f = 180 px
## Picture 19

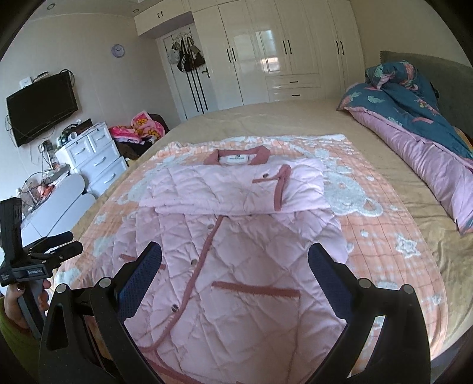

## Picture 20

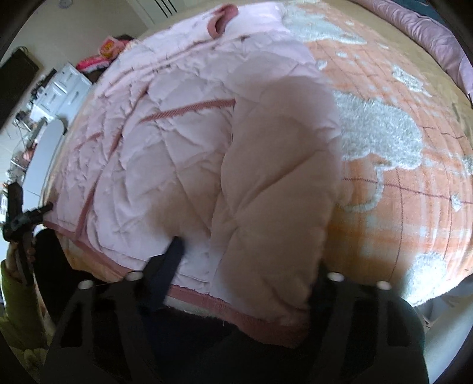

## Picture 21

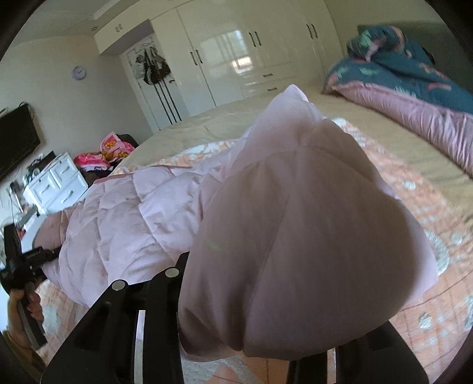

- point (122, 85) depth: 2.22 m
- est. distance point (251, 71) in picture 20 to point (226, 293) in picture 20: 0.20 m
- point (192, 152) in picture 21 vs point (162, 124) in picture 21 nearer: point (192, 152) in picture 21
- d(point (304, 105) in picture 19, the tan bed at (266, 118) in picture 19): 0.49 m
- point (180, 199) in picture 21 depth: 0.18 m
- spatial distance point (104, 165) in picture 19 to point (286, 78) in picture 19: 2.52 m
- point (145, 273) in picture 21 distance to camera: 0.12 m
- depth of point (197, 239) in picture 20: 0.12 m
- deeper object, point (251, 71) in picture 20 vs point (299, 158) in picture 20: point (251, 71) in picture 20
